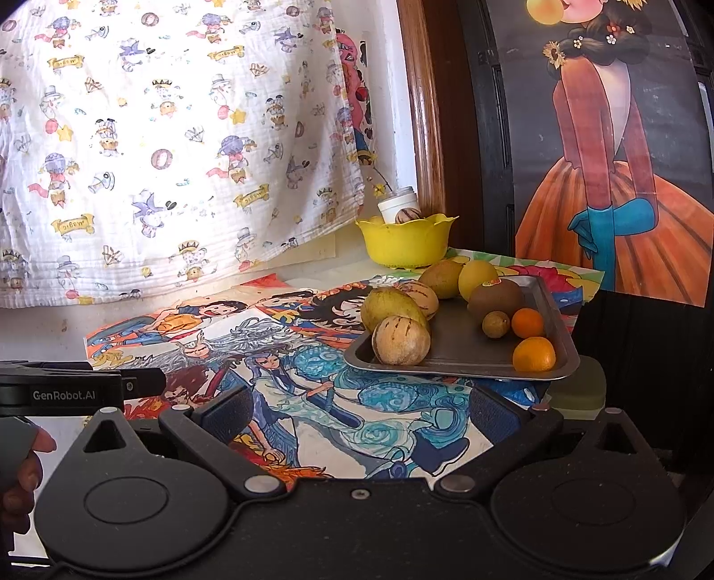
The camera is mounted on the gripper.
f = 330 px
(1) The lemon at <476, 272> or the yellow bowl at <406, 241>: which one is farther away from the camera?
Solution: The yellow bowl is more distant.
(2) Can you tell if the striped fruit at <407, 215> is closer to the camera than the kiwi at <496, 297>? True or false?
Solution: false
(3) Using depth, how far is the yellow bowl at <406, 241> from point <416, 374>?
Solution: 39.8 centimeters or so.
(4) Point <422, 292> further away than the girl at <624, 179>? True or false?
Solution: false
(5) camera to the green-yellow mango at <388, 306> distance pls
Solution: Estimated at 30.8 centimeters.
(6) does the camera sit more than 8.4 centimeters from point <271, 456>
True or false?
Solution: true
